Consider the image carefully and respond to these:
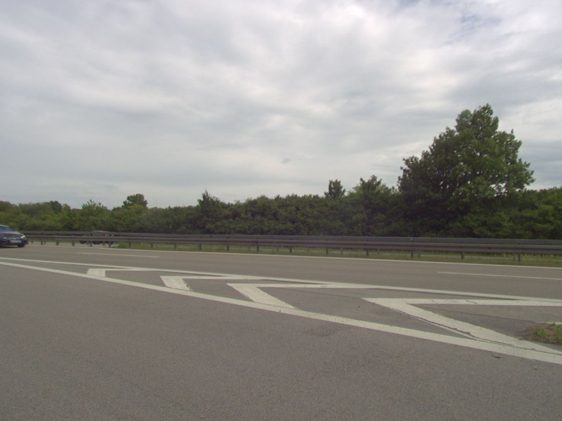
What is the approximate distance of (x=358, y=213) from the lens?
1594 inches

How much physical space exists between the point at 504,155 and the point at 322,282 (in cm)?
3283

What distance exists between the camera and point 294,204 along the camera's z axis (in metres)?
46.1

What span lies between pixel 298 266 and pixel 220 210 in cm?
3629

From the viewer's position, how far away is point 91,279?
11.3 meters

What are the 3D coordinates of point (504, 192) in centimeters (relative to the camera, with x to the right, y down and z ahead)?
(1860, -144, 3511)

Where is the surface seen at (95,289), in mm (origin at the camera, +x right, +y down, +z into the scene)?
(-4223, 1756, 9564)

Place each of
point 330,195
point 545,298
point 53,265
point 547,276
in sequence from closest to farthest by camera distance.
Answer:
point 545,298, point 547,276, point 53,265, point 330,195

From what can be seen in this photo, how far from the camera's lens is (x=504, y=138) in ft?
117

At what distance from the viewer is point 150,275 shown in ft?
39.5

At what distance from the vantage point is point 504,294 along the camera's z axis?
8.47 meters

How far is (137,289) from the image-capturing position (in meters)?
9.42

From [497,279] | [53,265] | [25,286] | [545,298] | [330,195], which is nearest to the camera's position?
[545,298]

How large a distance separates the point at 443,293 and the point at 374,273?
356 centimetres

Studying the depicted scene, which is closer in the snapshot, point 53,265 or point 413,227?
point 53,265

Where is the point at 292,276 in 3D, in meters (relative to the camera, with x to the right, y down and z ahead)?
(0.31, 1.77, 11.54)

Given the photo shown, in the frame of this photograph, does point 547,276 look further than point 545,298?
Yes

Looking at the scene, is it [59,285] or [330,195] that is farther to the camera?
[330,195]

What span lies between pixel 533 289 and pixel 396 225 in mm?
28856

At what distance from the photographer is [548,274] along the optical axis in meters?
12.3

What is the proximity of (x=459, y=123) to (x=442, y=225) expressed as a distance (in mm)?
8816

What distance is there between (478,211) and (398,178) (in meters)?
7.35

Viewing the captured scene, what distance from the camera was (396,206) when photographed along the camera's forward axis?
40.6m
